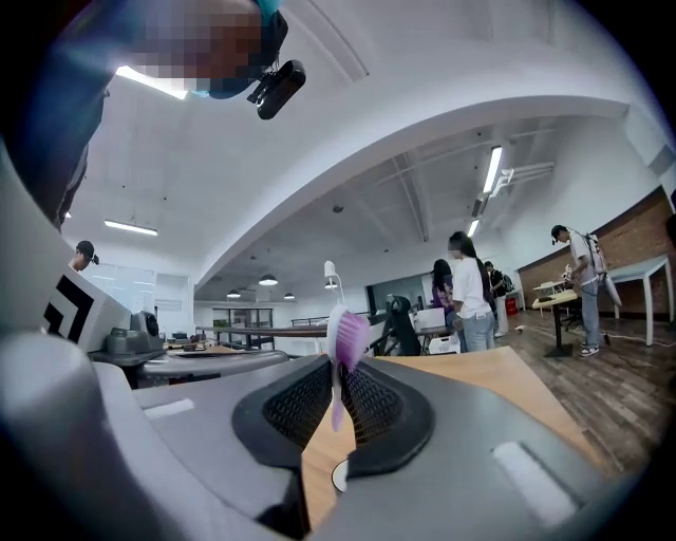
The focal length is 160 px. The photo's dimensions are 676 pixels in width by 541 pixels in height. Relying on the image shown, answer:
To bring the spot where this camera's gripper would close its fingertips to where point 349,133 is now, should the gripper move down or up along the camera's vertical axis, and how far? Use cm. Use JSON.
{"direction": "up", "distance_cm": 120.6}

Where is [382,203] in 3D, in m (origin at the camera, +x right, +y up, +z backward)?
(1.012, 1.549, -3.414)

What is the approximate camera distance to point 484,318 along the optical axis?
36.28 inches

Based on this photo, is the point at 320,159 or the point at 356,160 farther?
the point at 320,159

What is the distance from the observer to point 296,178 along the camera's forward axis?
4.534 ft

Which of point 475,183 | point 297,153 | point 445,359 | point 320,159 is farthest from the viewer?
point 475,183

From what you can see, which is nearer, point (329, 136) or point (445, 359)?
point (445, 359)

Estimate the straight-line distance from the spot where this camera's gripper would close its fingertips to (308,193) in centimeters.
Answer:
150.0

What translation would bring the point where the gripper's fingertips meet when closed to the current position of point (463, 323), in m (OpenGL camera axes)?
(1.001, -0.368, -0.944)

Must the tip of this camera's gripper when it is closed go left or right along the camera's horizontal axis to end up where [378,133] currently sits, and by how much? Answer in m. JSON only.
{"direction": "right", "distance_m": 0.294}

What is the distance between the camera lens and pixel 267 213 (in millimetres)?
1554

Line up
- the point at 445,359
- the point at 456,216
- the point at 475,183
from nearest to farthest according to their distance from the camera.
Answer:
the point at 445,359 < the point at 475,183 < the point at 456,216

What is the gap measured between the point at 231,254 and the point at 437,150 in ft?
12.36

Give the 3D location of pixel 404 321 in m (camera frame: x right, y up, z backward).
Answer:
(0.619, -0.480, -1.411)

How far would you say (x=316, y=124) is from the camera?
141.6cm

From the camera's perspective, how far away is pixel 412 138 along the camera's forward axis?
0.87 meters

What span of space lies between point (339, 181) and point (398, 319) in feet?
4.35

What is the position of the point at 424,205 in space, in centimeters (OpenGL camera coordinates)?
(213.1, 163.8, -353.9)

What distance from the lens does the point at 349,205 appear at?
338.1 centimetres

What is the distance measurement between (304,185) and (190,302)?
4311 mm

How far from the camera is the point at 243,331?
62.34 inches

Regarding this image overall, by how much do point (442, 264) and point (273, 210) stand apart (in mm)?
2035

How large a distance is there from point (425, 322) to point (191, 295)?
5115 millimetres

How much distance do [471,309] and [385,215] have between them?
131.04 inches

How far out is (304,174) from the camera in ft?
4.29

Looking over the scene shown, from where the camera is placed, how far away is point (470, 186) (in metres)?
2.85

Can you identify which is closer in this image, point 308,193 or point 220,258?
point 308,193
